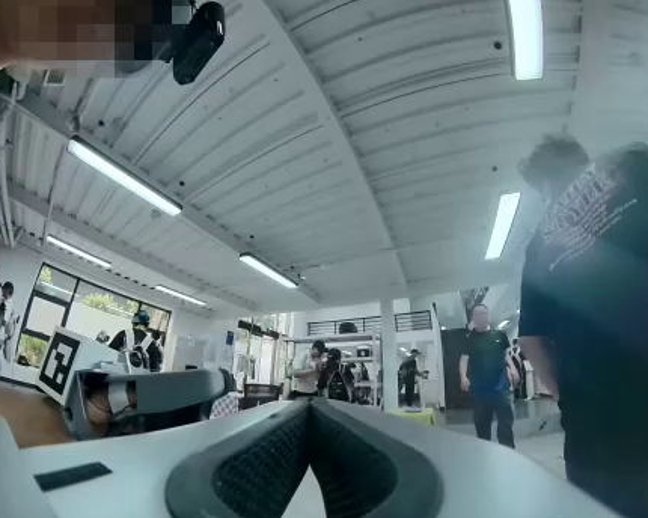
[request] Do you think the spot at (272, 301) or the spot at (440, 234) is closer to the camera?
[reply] the spot at (440, 234)
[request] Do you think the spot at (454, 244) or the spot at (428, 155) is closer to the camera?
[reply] the spot at (428, 155)
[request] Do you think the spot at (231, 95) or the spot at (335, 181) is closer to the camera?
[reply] the spot at (231, 95)
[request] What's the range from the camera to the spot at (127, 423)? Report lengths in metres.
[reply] approx. 0.12 m
